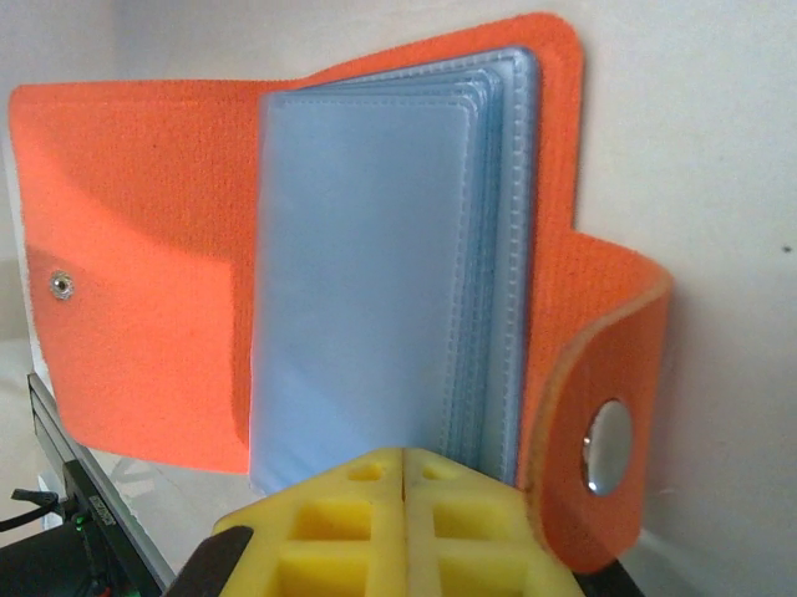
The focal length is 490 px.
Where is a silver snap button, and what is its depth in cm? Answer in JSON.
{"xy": [607, 442], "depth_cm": 5.9}
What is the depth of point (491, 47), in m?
0.075
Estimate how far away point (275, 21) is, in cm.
11.7
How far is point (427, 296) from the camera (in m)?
0.085
